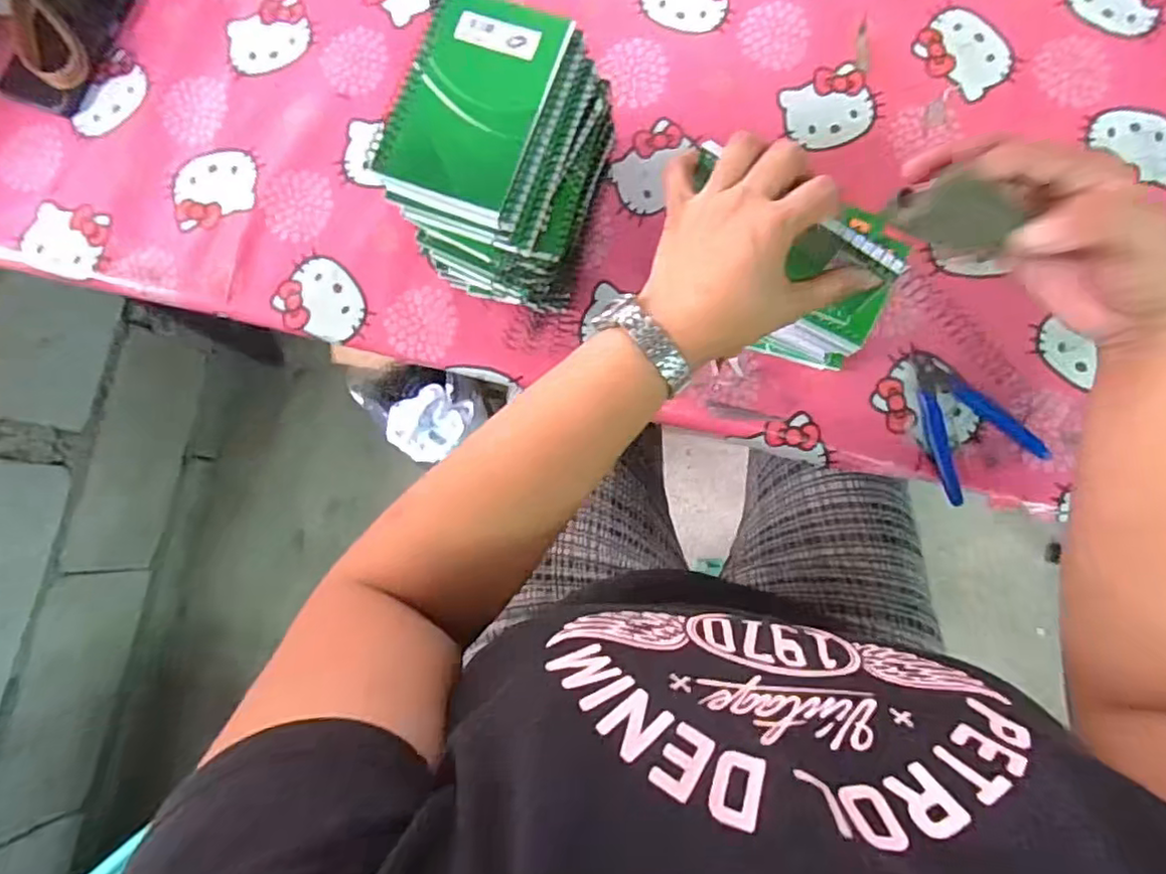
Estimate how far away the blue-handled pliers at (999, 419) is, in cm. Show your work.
Edges: (913, 356), (1050, 457)
Real size across the line of sight ≈ 13.4 cm
Apparent size = √((1050 − 913)² + (457 − 356)²) = 170 px
Focal length ≈ 640 px
Distance = focal length × real size / apparent size = 640 × 13.4 / 170 = 50.4 cm
